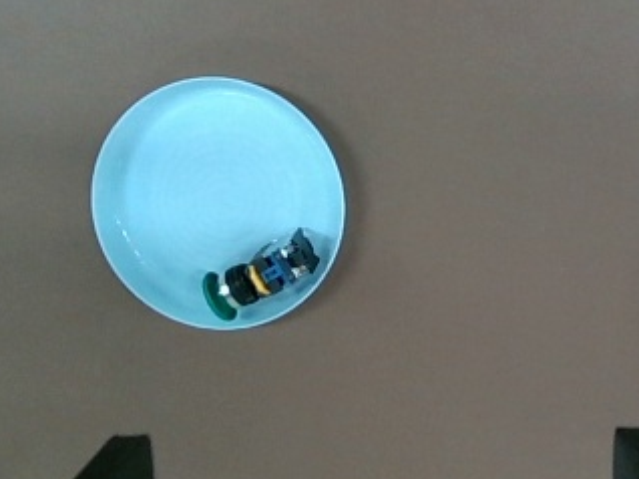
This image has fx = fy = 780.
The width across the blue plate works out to 7.4 in.
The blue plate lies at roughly 22.6 in from the camera.
